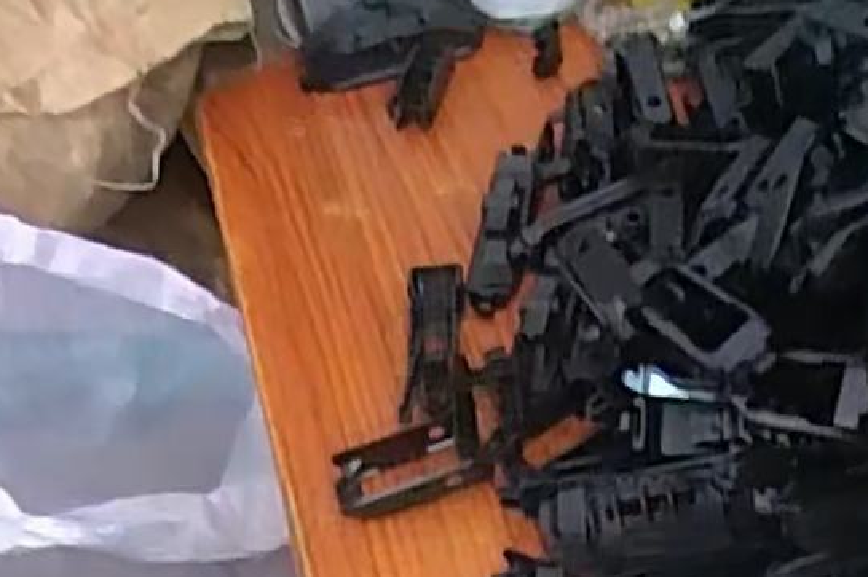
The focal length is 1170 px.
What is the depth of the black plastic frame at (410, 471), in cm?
36.1
